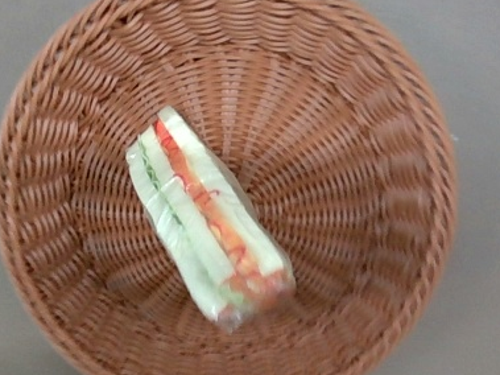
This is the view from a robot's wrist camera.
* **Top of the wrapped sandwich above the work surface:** 13.1 centimeters.
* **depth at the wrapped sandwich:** 25.7 centimeters.
